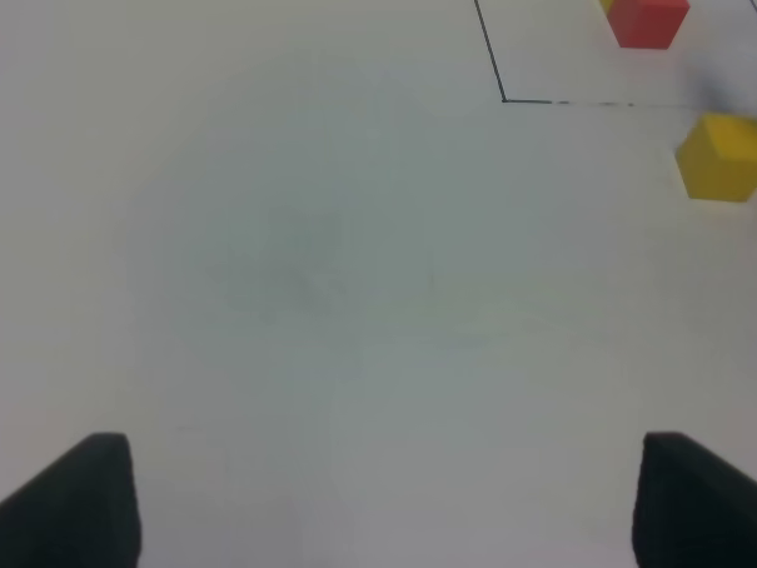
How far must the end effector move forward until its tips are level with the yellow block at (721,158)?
~365 mm.
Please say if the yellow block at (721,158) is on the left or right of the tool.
Right.
